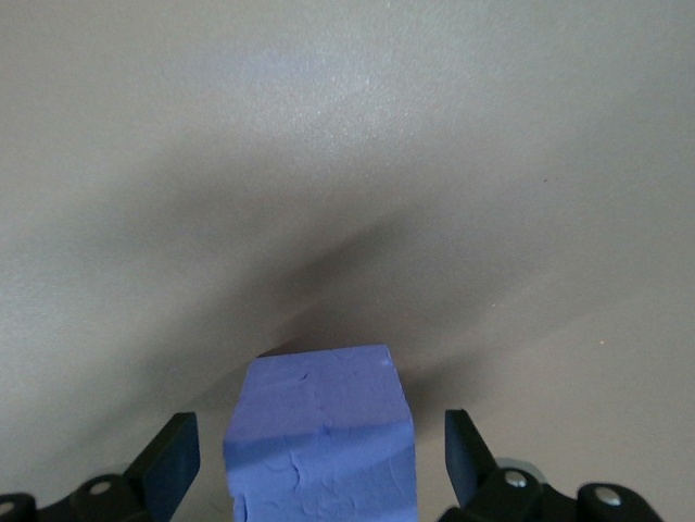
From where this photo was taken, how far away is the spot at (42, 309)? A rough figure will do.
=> around 0.17m
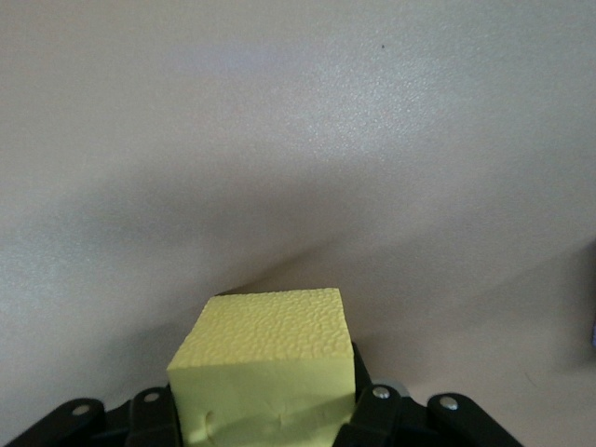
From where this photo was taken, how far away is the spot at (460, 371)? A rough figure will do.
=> around 0.17m
